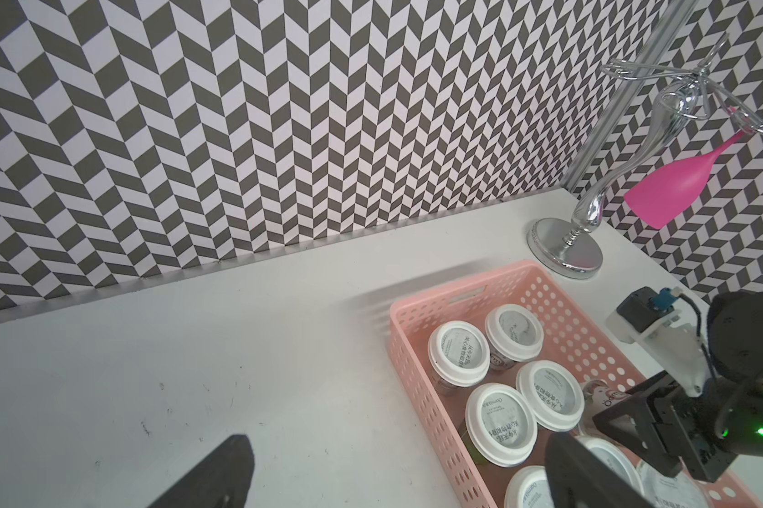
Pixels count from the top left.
To reach the salmon-pink basket at 412,353, the hand has to go right.
The fingertips would draw level with the salmon-pink basket at 412,353 after a forward move of 8 inches.
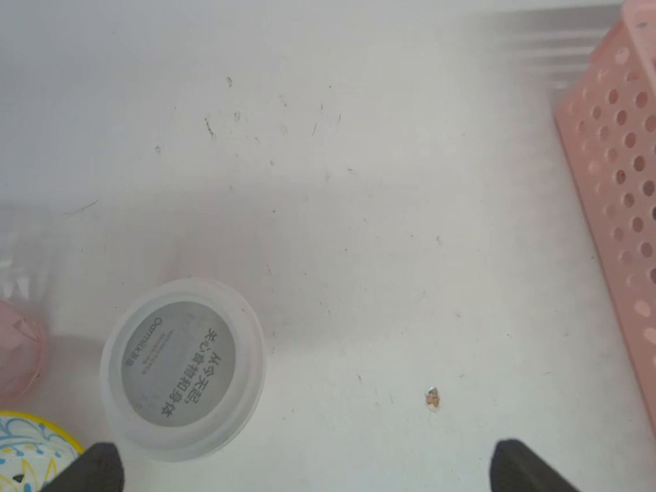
To reach the seventh cup at 182,369, the hand has to go left.
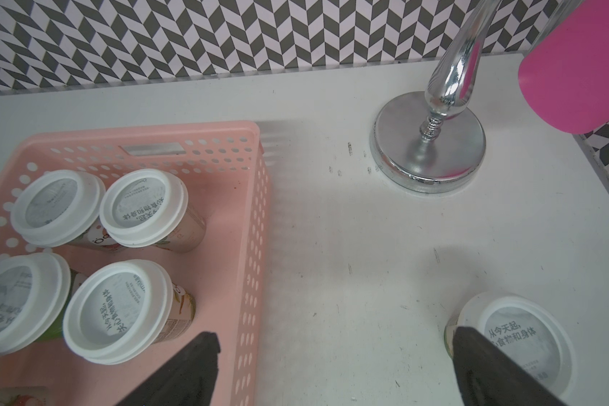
To reach the yogurt cup at 518,344, the hand has to go right.
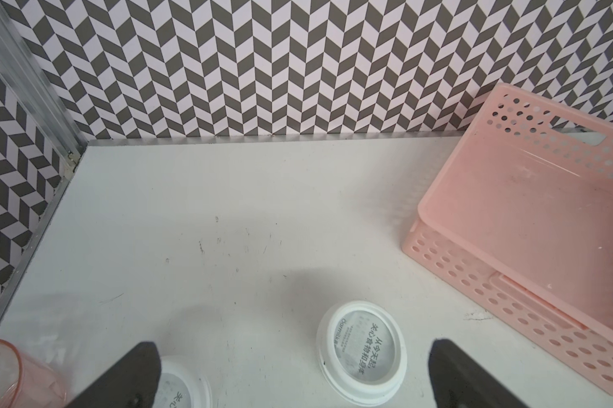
To reach the yogurt cup at 179,395, the hand has to go left.
